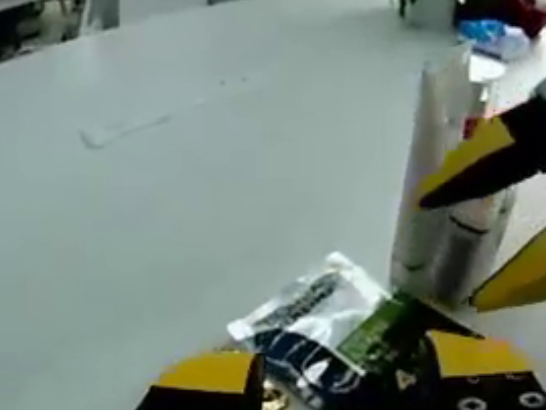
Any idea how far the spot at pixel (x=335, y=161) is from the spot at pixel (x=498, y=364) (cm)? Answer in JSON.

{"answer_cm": 40}

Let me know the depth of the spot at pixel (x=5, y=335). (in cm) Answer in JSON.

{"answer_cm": 29}

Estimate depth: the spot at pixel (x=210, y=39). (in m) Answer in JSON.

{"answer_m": 0.89}

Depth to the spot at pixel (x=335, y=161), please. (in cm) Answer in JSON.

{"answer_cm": 48}

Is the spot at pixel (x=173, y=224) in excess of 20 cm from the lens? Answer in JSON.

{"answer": true}

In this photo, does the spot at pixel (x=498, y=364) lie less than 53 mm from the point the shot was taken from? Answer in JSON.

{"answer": false}

